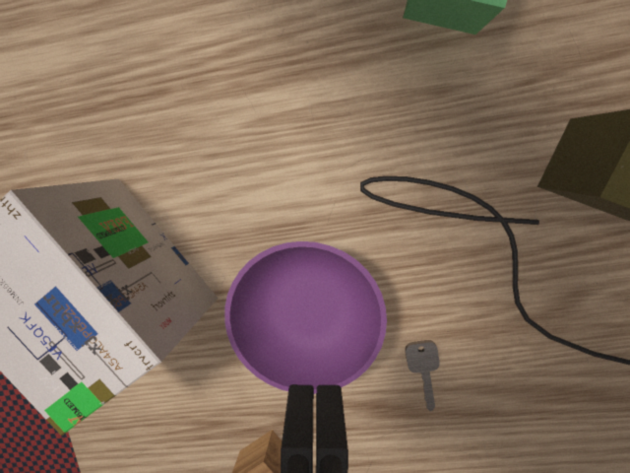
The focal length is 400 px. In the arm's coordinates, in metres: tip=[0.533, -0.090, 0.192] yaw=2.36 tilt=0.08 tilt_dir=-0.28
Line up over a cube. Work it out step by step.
Cube: at (260, 455)
Where the gripper would land: (327, 302)
Error right in the picture ≈ -0.039 m
Error up in the picture ≈ -0.095 m
Picture right, in the arm's axes = (cos(yaw), sin(yaw)) = (cos(2.36), sin(2.36)) = (-0.710, 0.704)
Picture up, in the arm's axes = (-sin(yaw), cos(yaw)) = (-0.704, -0.710)
Move = error right · picture right + error up · picture up = -0.039 · (-0.710, 0.704) + (-0.095) · (-0.704, -0.710) = (0.095, 0.040) m
Goal = tip + move = (0.533, -0.090) + (0.095, 0.040) = (0.628, -0.050) m
Distance to move = √(0.095² + 0.040²) = 0.103 m
Already lined up (within 0.02 m)? 0.103 ≥ 0.02, so no
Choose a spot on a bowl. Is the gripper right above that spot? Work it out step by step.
Bowl: at (305, 316)
Where the gripper would land: (327, 302)
Error right in the picture ≈ -0.013 m
Error up in the picture ≈ -0.010 m
Picture right, in the arm's axes = (cos(yaw), sin(yaw)) = (cos(2.36), sin(2.36)) = (-0.710, 0.704)
Picture up, in the arm's axes = (-sin(yaw), cos(yaw)) = (-0.704, -0.710)
Move = error right · picture right + error up · picture up = -0.013 · (-0.710, 0.704) + (-0.010) · (-0.704, -0.710) = (0.016, -0.002) m
Goal = tip + move = (0.533, -0.090) + (0.016, -0.002) = (0.549, -0.092) m
Distance to move = √(0.016² + (-0.002)²) = 0.016 m
Lined up (within 0.02 m)? 0.016 < 0.02, so yes
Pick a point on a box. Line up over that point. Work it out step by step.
Box: at (88, 296)
Where the gripper would land: (327, 302)
Error right in the picture ≈ -0.097 m
Error up in the picture ≈ 0.028 m
Picture right, in the arm's axes = (cos(yaw), sin(yaw)) = (cos(2.36), sin(2.36)) = (-0.710, 0.704)
Picture up, in the arm's axes = (-sin(yaw), cos(yaw)) = (-0.704, -0.710)
Move = error right · picture right + error up · picture up = -0.097 · (-0.710, 0.704) + 0.028 · (-0.704, -0.710) = (0.049, -0.088) m
Goal = tip + move = (0.533, -0.090) + (0.049, -0.088) = (0.582, -0.178) m
Distance to move = √(0.049² + (-0.088)²) = 0.101 m
Already lined up (within 0.02 m)? 0.101 ≥ 0.02, so no
